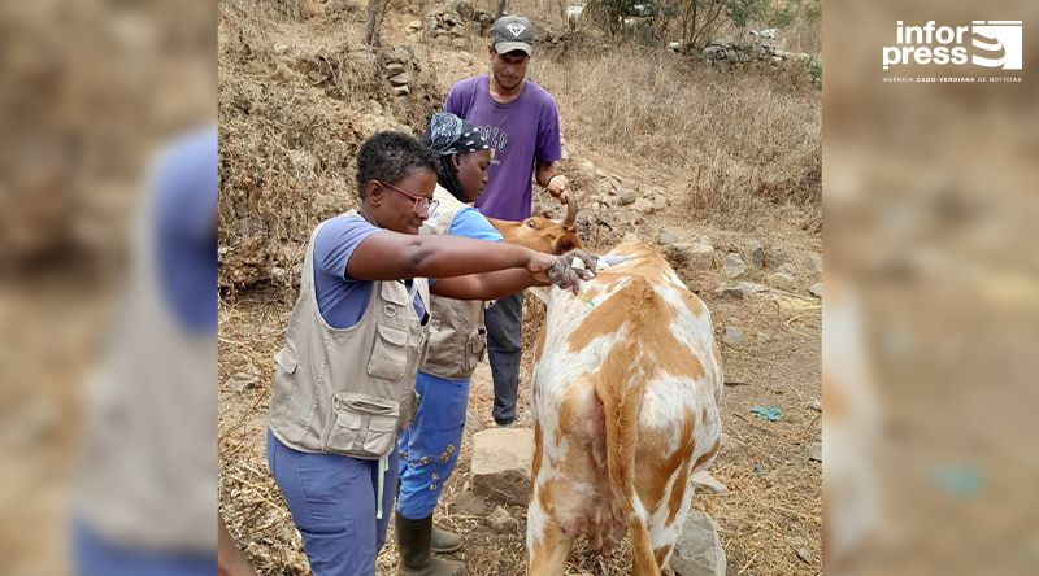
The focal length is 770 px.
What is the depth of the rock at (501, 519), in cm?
418.4
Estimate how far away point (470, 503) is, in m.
4.367
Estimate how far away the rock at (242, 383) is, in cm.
509.0
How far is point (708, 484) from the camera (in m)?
4.789
